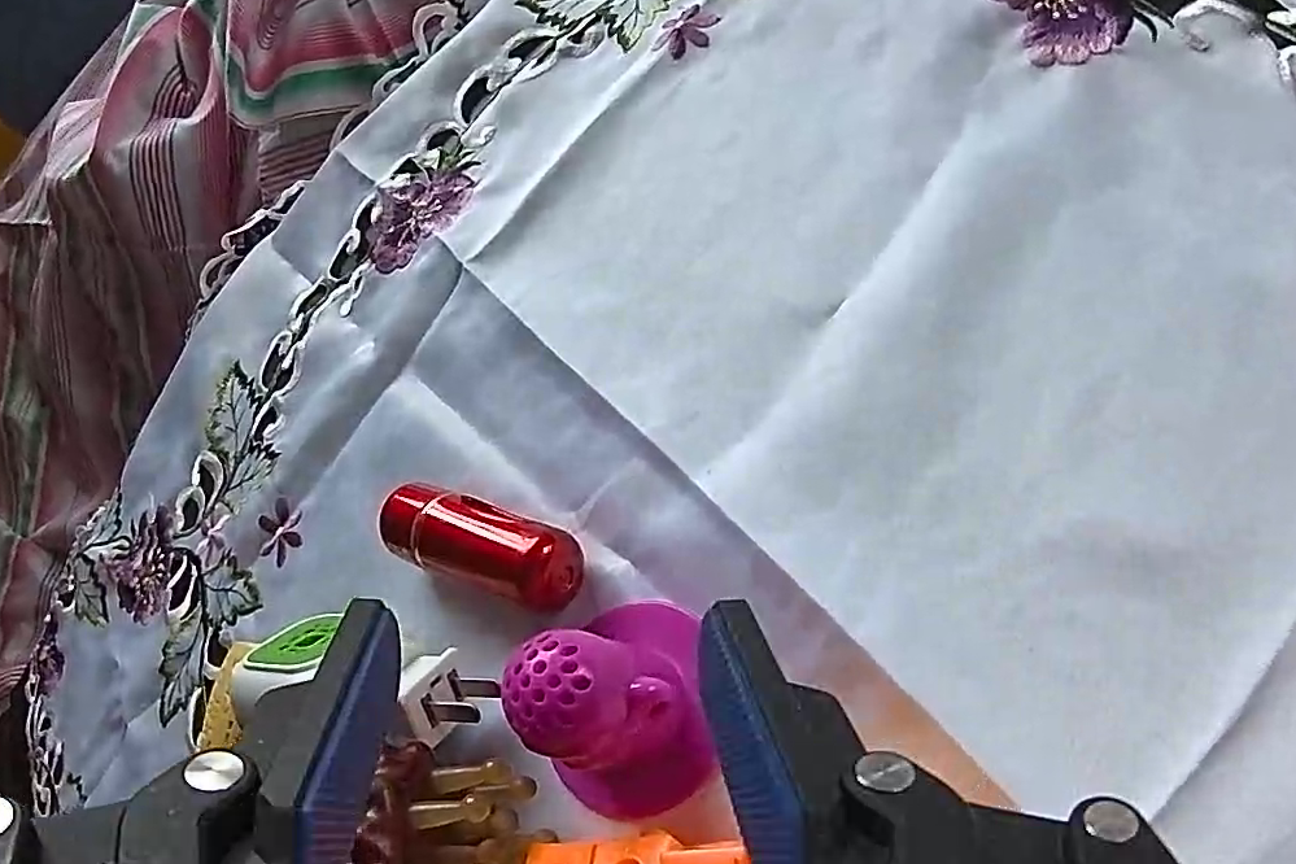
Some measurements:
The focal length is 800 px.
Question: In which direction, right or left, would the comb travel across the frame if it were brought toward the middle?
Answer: Right

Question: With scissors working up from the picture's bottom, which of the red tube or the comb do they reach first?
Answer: The comb

